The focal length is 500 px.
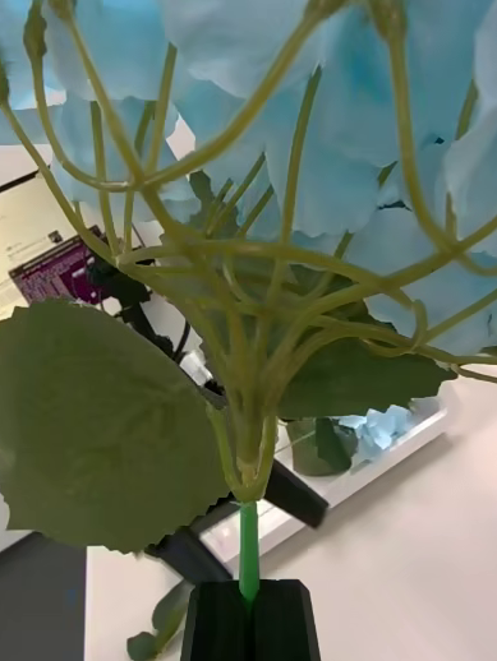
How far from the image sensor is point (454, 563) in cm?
47.1

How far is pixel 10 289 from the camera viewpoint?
183.3cm

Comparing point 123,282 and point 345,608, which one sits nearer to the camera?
point 345,608

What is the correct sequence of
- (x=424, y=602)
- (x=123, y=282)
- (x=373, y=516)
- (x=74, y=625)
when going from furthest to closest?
(x=74, y=625), (x=123, y=282), (x=373, y=516), (x=424, y=602)

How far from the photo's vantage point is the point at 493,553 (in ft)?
1.511

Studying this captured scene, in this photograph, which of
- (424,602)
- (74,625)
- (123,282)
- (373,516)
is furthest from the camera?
(74,625)

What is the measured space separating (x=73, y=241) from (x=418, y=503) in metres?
1.748

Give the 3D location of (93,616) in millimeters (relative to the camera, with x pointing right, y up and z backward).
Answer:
(-205, -382, -647)

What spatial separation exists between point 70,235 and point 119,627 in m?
1.643

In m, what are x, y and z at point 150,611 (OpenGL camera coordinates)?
(-0.122, -0.350, -0.607)

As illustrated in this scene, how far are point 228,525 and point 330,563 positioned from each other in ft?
0.550

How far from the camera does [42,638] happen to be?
1792 millimetres

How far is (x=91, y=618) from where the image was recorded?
0.646 m

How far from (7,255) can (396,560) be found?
69.38 inches

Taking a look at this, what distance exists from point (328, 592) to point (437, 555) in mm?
116

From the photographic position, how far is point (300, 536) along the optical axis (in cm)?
59.4

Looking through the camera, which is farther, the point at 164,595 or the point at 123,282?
the point at 123,282

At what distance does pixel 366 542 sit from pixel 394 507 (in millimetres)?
54

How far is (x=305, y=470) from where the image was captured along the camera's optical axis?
67.3 centimetres

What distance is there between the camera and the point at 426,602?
45.0 centimetres

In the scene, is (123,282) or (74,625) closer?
(123,282)

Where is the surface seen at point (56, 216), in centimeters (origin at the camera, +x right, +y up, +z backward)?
(-74.4, 44.3, -194.4)

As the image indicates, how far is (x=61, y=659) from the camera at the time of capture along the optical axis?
5.458ft
